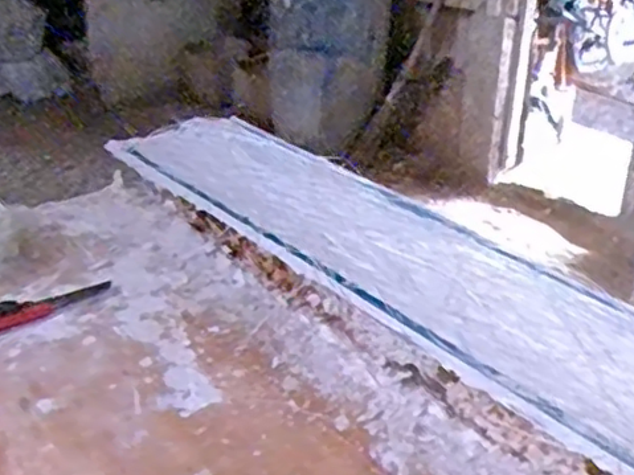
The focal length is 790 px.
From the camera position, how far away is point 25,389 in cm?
65.1

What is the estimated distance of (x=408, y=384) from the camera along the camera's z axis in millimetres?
674

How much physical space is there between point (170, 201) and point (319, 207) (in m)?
0.22

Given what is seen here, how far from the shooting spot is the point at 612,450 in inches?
21.14

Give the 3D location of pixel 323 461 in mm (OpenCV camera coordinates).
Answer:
(5, 169, 598)

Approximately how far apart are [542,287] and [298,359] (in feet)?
0.76

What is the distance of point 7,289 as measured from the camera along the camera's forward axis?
77.8 cm

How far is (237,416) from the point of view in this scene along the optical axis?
0.64 meters

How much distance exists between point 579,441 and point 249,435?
0.25 m

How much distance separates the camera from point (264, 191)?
908mm

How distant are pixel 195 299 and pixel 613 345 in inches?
15.60

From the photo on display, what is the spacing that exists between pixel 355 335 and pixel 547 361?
0.18m

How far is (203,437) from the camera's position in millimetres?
614

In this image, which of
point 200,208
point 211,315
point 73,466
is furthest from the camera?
point 200,208

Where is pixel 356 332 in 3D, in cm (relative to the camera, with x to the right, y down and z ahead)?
(3.7, 8.9, 73.4)

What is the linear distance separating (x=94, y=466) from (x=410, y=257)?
1.139 ft

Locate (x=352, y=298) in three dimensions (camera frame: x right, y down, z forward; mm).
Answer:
(32, 55, 711)

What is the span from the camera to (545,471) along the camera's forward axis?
0.58m

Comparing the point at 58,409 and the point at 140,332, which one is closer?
the point at 58,409

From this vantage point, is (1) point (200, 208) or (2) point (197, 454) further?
(1) point (200, 208)

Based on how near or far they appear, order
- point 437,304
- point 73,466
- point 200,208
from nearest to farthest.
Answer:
point 73,466 < point 437,304 < point 200,208

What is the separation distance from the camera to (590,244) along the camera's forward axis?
2742 millimetres

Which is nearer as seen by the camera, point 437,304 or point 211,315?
point 437,304
